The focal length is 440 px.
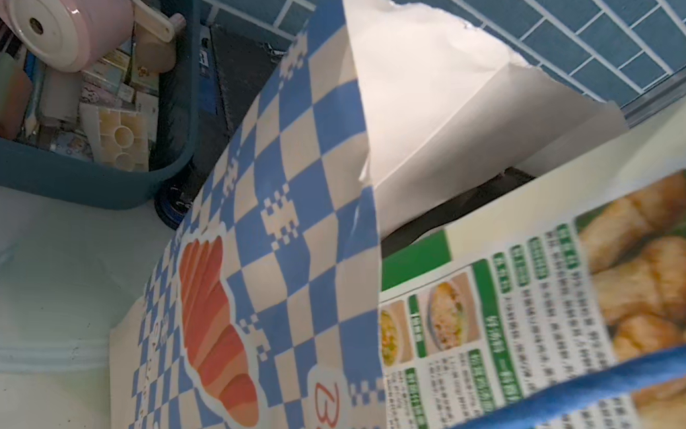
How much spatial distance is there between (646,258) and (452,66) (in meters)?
0.067

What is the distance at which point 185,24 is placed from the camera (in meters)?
0.384

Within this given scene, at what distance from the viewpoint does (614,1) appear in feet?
1.848

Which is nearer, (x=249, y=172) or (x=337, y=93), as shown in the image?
(x=337, y=93)

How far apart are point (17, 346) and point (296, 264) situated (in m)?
0.261

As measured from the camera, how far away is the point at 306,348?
95 millimetres

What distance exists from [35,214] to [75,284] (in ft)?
0.169

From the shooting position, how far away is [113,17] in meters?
0.331

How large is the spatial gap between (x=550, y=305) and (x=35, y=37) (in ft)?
1.122

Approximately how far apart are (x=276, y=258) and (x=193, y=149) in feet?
0.782

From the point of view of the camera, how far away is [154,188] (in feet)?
1.050

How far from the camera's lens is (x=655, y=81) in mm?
698

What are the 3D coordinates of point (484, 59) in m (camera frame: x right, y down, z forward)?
(0.039, -0.038, 0.130)

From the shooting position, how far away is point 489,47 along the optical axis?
13.2 centimetres

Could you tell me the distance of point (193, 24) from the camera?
14.82 inches

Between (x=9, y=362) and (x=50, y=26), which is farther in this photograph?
(x=50, y=26)

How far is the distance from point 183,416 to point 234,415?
43 millimetres

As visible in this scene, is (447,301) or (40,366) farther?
(40,366)

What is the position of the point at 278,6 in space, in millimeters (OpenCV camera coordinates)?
(-65, -191, 504)

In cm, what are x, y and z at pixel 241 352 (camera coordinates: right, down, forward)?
(-2.9, 3.7, 12.0)

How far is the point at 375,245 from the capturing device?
0.081 meters

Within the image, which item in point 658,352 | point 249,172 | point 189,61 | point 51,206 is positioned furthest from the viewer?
point 189,61

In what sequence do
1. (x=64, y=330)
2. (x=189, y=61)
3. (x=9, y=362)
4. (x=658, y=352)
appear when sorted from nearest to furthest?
(x=658, y=352) < (x=9, y=362) < (x=64, y=330) < (x=189, y=61)
